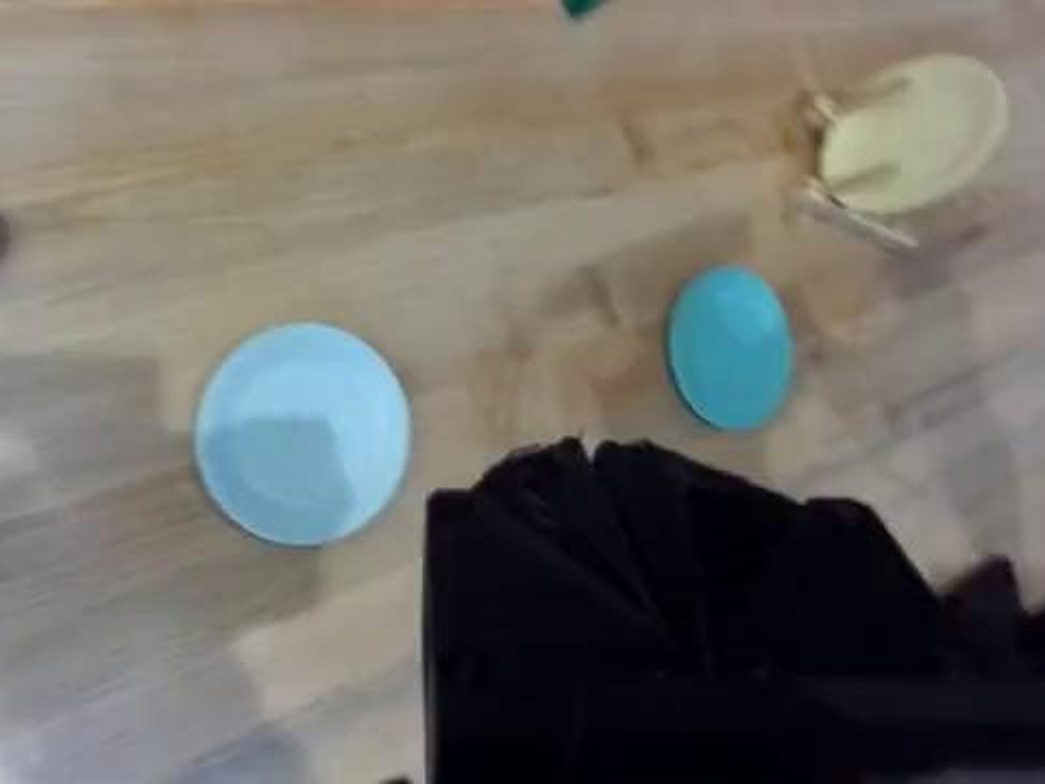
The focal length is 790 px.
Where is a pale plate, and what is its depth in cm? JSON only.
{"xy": [301, 432], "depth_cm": 41.2}
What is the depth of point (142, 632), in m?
0.376
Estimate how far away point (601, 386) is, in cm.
50.7
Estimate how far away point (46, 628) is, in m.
0.358
